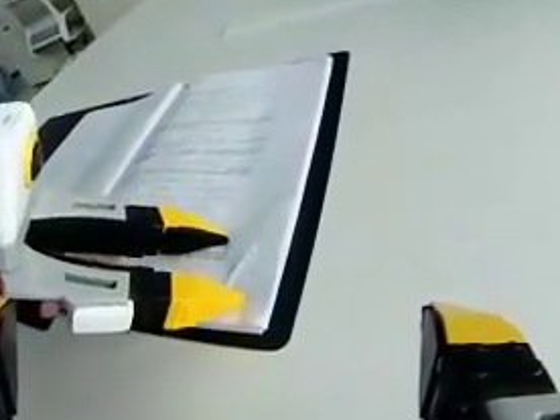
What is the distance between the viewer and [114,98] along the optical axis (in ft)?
1.857

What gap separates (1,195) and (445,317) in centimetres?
18.3

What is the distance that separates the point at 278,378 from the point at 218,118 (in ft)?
0.854

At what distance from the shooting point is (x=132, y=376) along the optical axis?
0.237 meters

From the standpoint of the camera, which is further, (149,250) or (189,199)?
(189,199)

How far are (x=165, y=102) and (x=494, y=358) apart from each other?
0.427 meters

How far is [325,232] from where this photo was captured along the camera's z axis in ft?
0.893

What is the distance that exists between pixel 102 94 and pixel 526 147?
1.878 feet

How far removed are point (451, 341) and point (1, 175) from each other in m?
0.186

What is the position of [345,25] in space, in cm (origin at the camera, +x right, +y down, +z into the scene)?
(8.4, -21.5, 47.4)

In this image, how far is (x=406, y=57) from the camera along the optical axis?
379mm

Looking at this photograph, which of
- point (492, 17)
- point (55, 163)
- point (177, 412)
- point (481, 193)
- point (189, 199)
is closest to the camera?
point (177, 412)

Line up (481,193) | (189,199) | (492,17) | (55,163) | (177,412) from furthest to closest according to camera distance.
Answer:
1. (55,163)
2. (492,17)
3. (189,199)
4. (481,193)
5. (177,412)

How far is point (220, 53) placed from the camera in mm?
540

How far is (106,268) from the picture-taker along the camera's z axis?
20.8cm

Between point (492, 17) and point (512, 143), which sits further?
point (492, 17)

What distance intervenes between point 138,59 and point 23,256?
1.821ft

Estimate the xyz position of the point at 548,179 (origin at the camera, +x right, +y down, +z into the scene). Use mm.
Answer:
(169, -10, 231)

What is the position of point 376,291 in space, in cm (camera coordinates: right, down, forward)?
(5.3, 4.6, 23.0)

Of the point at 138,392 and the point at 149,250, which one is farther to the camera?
the point at 149,250

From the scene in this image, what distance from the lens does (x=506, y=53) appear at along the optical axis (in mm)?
329

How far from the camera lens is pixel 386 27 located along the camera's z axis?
435 mm

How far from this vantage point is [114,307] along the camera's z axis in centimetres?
19.8
